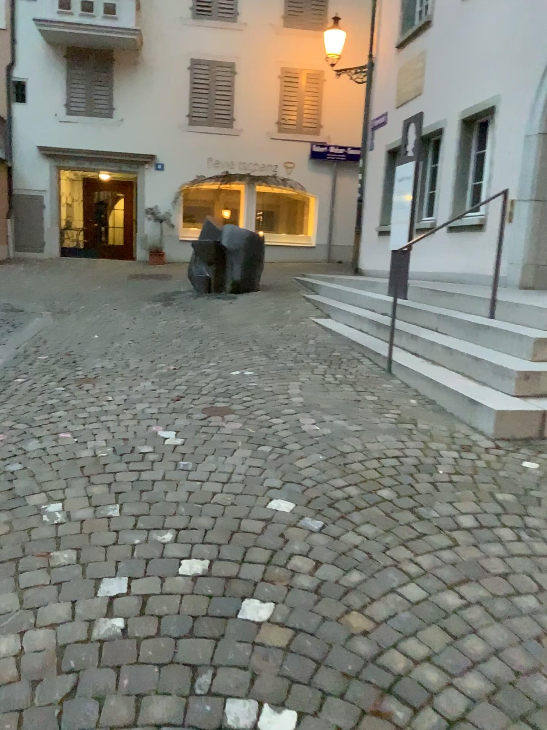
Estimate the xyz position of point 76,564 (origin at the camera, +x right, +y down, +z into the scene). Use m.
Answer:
(-0.70, 0.74, 2.15)

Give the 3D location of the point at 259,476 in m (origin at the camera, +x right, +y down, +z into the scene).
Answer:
(-0.06, 0.58, 2.96)

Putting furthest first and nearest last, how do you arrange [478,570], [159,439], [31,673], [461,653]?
1. [159,439]
2. [478,570]
3. [461,653]
4. [31,673]

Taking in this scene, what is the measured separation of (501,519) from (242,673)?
140 cm

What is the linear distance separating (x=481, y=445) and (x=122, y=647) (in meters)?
2.35

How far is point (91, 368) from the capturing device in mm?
4793

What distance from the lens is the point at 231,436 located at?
11.3 ft

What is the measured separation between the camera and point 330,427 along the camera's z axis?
12.0 feet

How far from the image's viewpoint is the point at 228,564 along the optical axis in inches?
87.3

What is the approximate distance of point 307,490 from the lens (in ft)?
9.27

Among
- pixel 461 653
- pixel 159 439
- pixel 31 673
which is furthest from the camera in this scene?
pixel 159 439

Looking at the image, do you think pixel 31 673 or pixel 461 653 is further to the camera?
pixel 461 653

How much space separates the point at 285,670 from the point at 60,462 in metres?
1.73

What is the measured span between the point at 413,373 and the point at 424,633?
294 cm

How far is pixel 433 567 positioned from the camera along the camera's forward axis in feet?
7.33

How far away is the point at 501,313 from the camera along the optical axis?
4.71 m

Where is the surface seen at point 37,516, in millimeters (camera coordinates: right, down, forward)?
(-962, 650, 2471)

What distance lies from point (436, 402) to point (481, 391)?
34 centimetres

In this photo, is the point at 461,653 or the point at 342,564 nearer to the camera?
the point at 461,653

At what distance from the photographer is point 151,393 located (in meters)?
4.18

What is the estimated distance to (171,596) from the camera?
6.63ft

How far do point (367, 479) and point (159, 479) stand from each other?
101 cm
